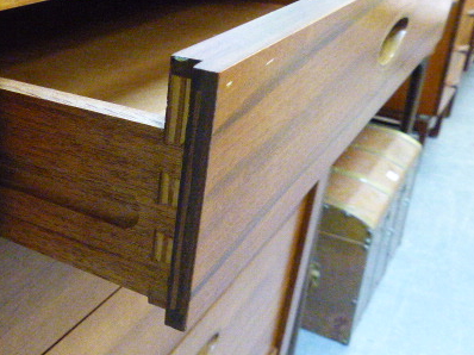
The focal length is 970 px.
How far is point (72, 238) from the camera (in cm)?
67.1
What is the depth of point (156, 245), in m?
0.637
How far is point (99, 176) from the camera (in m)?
0.641
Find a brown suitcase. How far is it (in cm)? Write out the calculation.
Position in the image: (359, 228)
Opposite edges: (323, 335), (392, 130)
Size in the image = sqrt((392 - 323)^2 + (335 - 130)^2) = 216 px
Physical size ≈ 38.0 cm
Distance = focal length * physical size / size in the image = 970 * 38.0 / 216 = 170.6 cm
